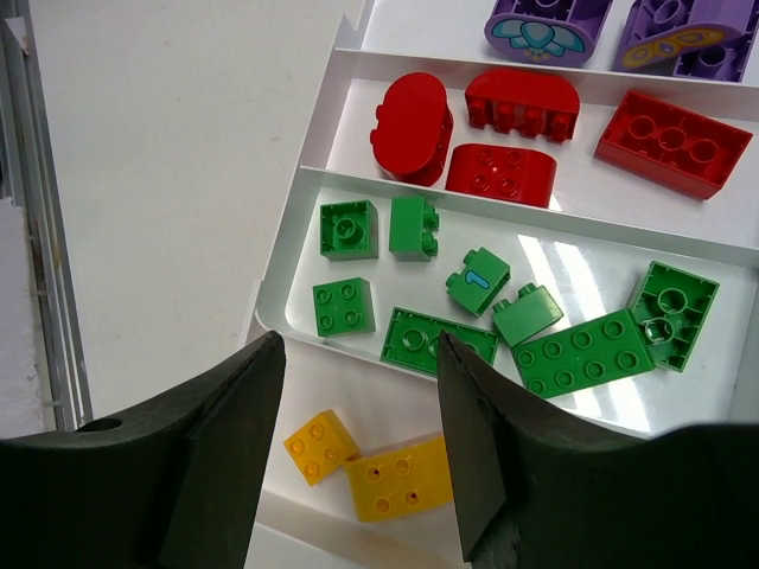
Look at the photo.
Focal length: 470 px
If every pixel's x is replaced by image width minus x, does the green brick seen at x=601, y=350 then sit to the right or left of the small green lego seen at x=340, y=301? Left.
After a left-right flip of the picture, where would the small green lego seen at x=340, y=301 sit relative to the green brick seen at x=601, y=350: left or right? Right.
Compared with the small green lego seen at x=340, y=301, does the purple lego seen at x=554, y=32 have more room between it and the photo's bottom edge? Yes.
